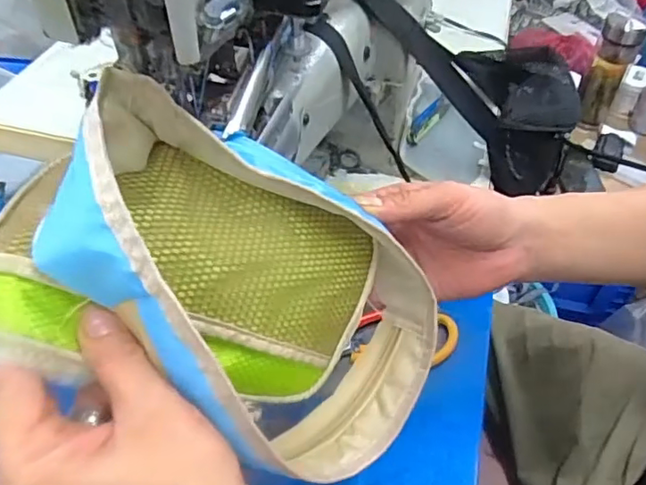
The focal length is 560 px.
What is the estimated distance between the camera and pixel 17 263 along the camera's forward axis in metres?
0.255

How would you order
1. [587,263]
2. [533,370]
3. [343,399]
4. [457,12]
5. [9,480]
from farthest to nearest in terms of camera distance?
[457,12] → [533,370] → [587,263] → [343,399] → [9,480]

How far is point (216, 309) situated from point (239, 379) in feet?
0.146

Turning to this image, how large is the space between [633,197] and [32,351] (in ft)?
1.257

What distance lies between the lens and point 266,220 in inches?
12.20

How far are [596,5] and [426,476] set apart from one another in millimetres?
1175

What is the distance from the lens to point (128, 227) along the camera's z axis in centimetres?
23.4

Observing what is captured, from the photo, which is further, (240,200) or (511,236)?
(511,236)

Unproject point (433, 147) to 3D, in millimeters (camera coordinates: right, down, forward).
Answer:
(123, -104, 611)

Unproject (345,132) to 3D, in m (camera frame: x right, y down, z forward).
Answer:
(0.025, -0.109, 0.570)

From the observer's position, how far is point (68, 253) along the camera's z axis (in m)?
0.243

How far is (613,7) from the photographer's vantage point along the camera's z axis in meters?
1.201

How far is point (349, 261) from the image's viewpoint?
32.6cm

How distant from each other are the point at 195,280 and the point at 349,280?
89 millimetres

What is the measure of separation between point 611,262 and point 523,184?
0.762ft

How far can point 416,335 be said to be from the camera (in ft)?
1.118

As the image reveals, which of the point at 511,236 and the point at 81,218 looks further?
the point at 511,236

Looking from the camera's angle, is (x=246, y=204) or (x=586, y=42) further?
(x=586, y=42)

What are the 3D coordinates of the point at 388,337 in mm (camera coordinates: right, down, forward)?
(43, 61, 352)

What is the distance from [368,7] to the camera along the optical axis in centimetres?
48.0

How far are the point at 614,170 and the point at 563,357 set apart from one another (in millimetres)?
548

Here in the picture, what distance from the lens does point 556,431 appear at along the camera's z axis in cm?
53.2

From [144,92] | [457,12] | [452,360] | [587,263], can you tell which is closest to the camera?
[144,92]
